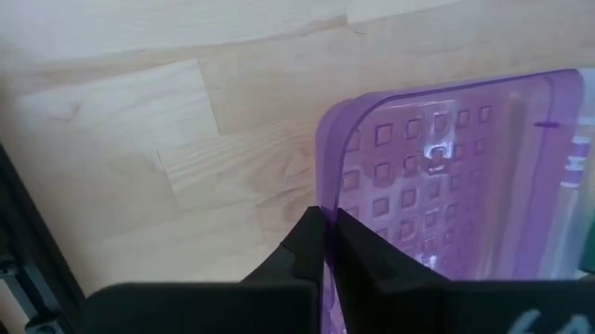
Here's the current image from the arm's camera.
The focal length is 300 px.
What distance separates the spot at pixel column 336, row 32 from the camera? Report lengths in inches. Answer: 7.0
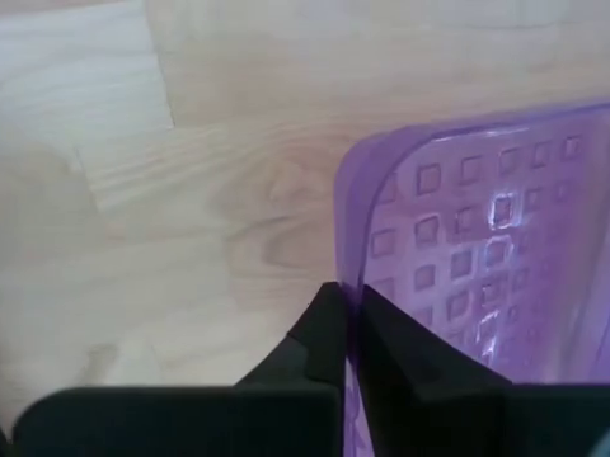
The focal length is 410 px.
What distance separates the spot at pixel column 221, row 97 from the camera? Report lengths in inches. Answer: 6.4
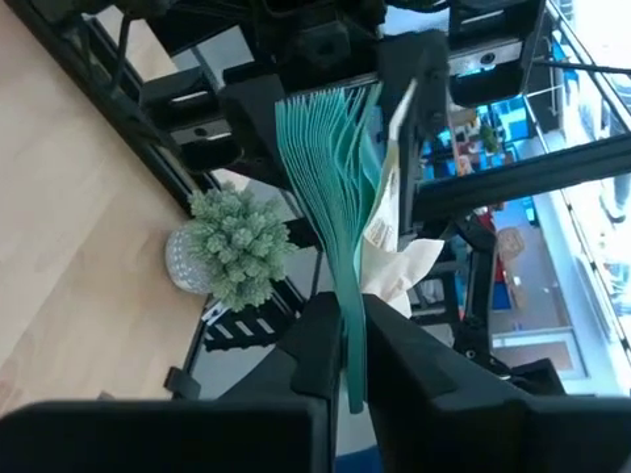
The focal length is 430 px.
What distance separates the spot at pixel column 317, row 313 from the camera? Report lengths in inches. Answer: 3.7
